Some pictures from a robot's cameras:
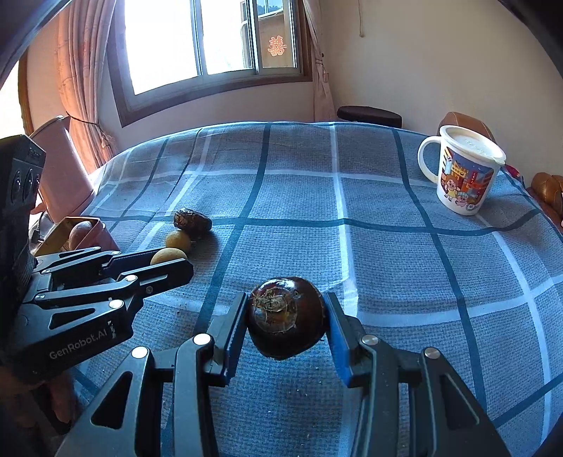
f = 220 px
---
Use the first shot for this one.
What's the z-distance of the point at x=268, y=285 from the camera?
approximately 10.9 centimetres
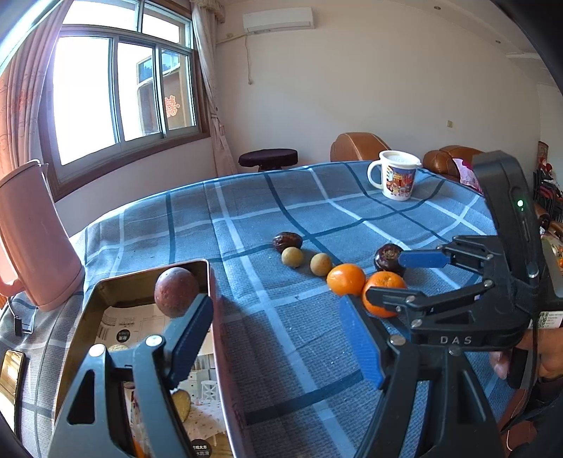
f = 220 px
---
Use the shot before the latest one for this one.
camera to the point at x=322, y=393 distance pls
approximately 10.2 centimetres
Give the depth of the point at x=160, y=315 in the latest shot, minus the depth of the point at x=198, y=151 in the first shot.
-11.9 centimetres
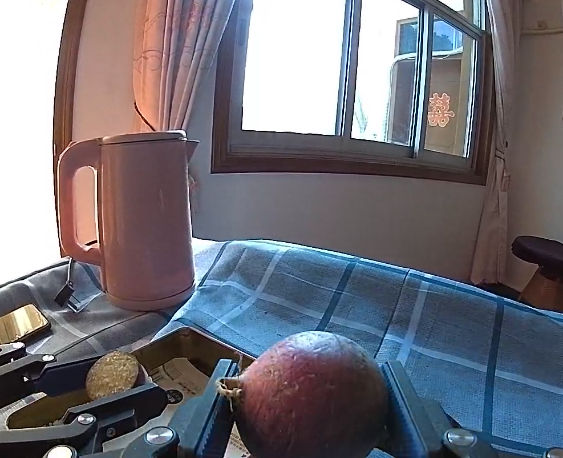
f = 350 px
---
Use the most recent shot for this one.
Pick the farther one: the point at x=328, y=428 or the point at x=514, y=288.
the point at x=514, y=288
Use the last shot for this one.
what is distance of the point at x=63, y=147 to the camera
approximately 94.0 centimetres
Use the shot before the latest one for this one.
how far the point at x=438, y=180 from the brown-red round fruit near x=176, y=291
approximately 58.0 centimetres
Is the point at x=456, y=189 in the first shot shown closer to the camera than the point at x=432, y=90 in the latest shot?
yes
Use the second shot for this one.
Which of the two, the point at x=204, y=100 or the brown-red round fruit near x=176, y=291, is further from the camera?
the point at x=204, y=100
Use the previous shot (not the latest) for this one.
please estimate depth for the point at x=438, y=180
approximately 40.6 centimetres
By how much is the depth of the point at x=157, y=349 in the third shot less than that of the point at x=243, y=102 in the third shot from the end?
104.3 centimetres
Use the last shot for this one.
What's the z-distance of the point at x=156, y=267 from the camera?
approximately 43.7 centimetres
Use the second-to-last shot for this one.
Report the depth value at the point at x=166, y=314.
approximately 17.9 centimetres
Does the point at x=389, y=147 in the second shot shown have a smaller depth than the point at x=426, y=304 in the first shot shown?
no
